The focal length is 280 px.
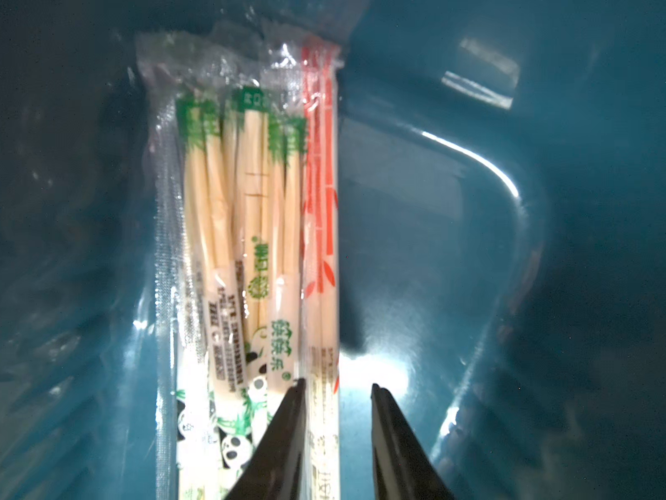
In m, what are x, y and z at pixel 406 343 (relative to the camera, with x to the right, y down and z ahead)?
(0.030, 0.035, 0.112)

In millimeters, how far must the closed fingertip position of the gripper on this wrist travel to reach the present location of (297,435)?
19

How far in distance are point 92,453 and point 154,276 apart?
8.1 centimetres

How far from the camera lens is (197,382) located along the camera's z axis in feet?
0.310

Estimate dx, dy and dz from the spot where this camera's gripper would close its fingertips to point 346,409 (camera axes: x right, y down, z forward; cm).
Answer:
(0.5, 1.4, 2.2)

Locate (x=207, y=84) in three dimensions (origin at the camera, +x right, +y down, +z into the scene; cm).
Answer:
(-3.6, -4.4, 8.0)

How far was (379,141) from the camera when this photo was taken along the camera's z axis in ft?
0.303

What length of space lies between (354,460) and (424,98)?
13.8cm

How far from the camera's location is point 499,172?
0.094m

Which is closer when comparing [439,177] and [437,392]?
[439,177]

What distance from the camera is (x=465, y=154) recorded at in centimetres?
9.3

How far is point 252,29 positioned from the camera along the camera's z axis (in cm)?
7.7

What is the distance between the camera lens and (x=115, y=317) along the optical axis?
104 mm

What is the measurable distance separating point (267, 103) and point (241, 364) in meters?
0.076

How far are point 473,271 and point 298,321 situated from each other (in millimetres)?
67

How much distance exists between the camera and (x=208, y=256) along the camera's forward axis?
0.280 ft

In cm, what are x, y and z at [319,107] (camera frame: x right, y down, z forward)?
(-0.4, -3.8, 8.0)

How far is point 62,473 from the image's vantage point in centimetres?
11.5

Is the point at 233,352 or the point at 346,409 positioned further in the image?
the point at 346,409

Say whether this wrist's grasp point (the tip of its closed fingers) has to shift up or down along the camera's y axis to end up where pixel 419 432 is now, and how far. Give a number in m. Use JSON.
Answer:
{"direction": "down", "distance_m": 0.025}

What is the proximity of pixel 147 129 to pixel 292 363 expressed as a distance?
0.275ft

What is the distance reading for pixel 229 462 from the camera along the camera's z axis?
0.328 ft

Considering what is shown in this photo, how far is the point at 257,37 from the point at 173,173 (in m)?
0.044

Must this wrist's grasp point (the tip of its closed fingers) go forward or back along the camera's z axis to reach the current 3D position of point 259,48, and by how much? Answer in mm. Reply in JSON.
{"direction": "back", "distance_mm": 18}
